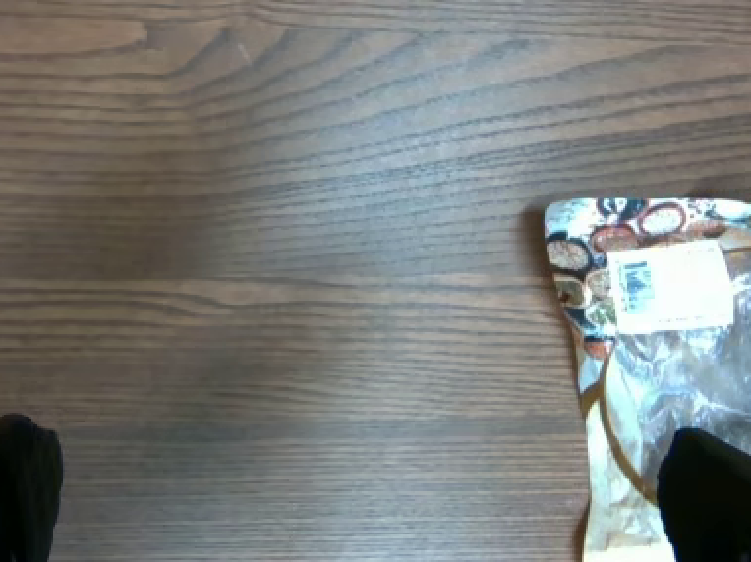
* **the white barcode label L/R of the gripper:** Right
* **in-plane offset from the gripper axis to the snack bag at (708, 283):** Right 15.9 centimetres; down 7.5 centimetres
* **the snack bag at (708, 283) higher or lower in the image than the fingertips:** Higher
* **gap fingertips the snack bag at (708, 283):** 24.8 centimetres
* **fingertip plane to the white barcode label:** 17.9 centimetres
